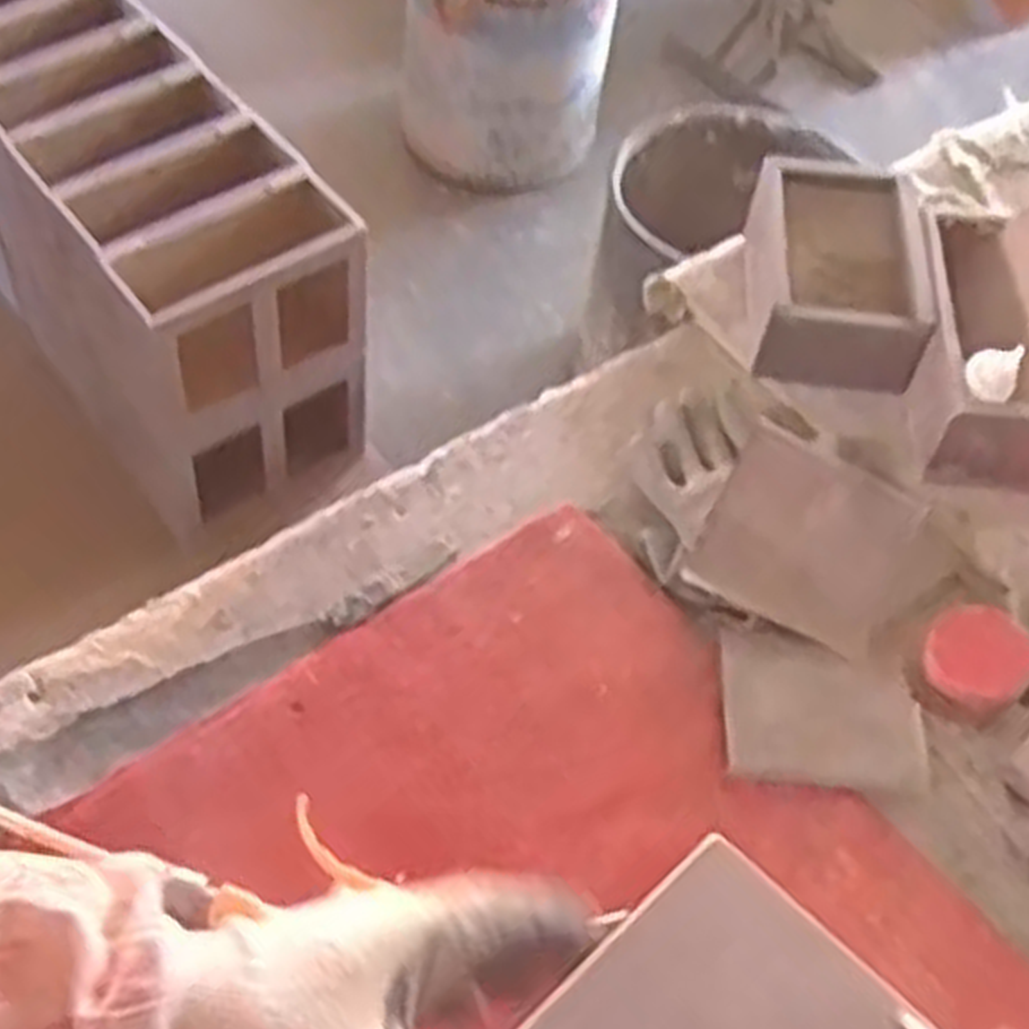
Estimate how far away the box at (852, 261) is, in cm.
88.0
